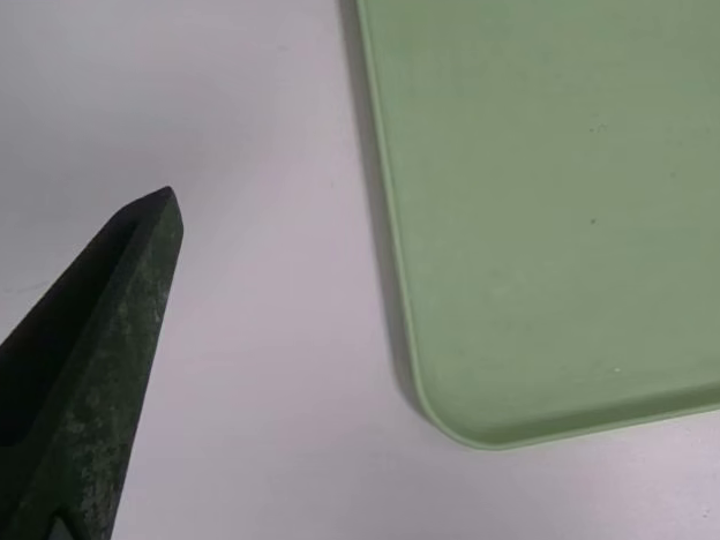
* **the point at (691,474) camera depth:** 32.4cm
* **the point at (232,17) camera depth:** 31.6cm
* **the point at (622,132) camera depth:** 32.0cm
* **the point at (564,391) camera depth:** 31.9cm
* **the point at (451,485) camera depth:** 32.0cm
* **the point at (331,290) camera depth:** 31.8cm
